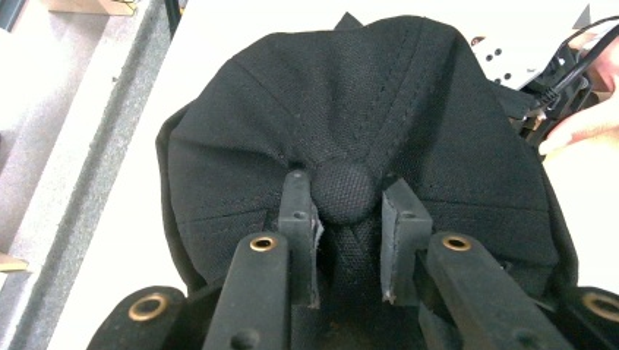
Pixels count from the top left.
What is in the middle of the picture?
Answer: It is a black cap.
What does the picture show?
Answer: A robot gripper's dark jaws are around the top button of a black cap lying on a pale surface, with part of a person's hand nearby.
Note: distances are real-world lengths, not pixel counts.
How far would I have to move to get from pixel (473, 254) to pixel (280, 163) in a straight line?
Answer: 2.7 inches
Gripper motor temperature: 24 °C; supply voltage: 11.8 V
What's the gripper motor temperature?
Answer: The gripper motor temperature is 24 °C.
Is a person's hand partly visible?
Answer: Yes, part of a hand is visible.
